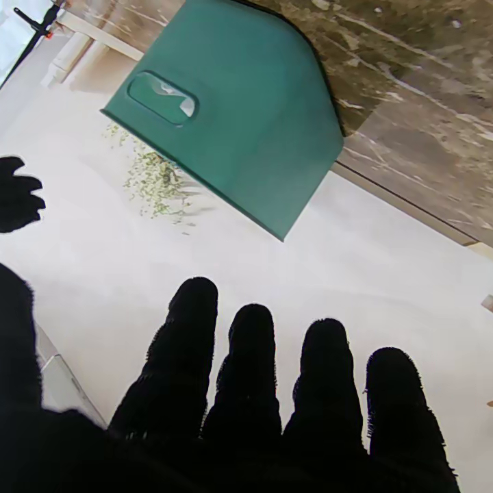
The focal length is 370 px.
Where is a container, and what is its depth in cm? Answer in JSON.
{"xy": [234, 116], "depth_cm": 29.5}
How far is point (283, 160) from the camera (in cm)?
35.8
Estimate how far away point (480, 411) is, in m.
0.49
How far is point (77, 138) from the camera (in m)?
0.92
